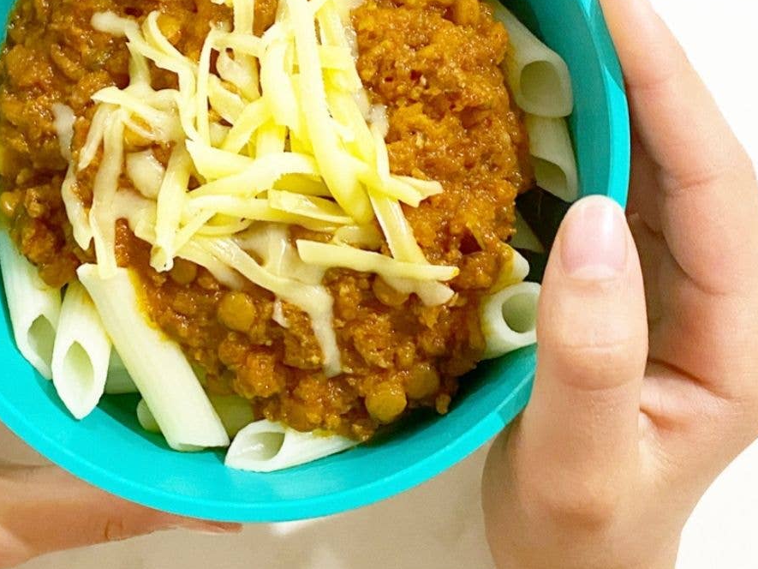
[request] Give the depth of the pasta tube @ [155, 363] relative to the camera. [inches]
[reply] approx. 12.6 inches
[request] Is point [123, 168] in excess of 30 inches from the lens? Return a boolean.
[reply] false
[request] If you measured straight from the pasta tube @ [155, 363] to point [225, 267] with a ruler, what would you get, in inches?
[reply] approx. 1.0 inches
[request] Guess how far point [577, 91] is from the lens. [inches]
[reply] approx. 12.6 inches
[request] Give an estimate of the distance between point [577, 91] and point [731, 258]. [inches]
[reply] approx. 1.8 inches
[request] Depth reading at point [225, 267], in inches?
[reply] approx. 12.3 inches
